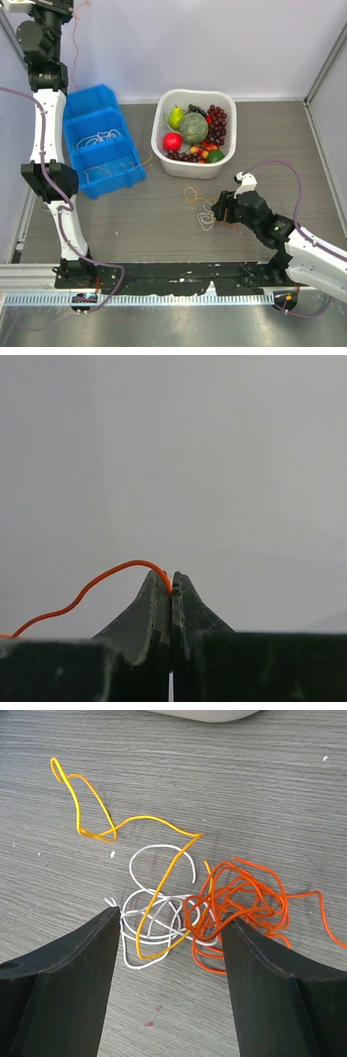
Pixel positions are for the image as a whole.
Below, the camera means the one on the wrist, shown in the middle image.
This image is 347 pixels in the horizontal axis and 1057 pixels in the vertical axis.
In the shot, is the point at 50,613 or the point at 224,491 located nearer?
the point at 50,613

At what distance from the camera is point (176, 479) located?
14.78 inches

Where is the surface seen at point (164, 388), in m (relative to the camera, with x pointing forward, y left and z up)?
(0.327, 0.008, 0.128)

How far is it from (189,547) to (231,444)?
0.416ft

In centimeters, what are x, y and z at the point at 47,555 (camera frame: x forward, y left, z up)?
(33.5, 11.8, -2.5)

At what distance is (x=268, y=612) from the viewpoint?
574 mm

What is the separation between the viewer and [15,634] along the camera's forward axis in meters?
0.350

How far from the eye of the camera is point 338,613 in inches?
27.77

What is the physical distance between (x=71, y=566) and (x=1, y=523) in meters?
0.080

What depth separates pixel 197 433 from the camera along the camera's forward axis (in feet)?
1.196

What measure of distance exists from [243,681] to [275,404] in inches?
16.19

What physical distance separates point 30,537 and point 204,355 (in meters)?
0.232

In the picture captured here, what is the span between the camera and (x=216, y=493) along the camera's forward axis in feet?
1.348

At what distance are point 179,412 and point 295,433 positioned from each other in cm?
16.8

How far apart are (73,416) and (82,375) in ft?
0.108

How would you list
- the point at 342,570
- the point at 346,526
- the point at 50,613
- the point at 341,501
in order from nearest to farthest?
the point at 50,613, the point at 341,501, the point at 346,526, the point at 342,570

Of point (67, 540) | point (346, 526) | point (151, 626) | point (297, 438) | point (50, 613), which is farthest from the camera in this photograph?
point (346, 526)

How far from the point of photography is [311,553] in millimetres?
561

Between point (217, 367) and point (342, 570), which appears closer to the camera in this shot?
point (217, 367)

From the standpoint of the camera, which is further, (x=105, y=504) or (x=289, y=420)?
(x=289, y=420)

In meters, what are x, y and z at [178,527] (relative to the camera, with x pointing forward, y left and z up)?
(0.404, -0.006, 0.001)

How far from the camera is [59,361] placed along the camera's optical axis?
275mm

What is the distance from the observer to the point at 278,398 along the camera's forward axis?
0.396 m
